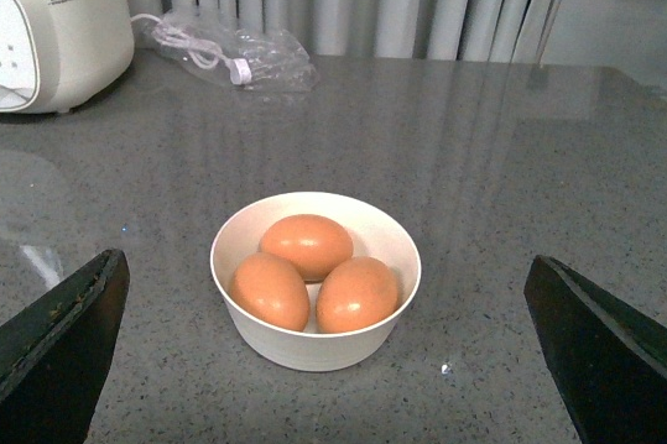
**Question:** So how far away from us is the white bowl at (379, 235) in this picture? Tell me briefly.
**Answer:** The white bowl at (379, 235) sits 12.3 inches from the camera.

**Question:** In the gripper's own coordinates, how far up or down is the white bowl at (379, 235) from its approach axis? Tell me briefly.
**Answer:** Shift 5.1 inches down.

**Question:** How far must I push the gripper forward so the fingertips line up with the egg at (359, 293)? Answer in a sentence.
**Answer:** The forward offset of the egg at (359, 293) from the gripper's fingertips along the gripper's pointing direction is 4.4 inches.

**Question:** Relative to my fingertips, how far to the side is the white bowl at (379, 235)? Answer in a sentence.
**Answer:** Measured left/right from the fingertips, the white bowl at (379, 235) sits 2.1 inches right.

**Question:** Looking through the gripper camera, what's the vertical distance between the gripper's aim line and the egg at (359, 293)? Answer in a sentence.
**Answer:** In the wrist camera image, the vertical offset of the egg at (359, 293) from the gripper's pointing line is 4.7 inches down.

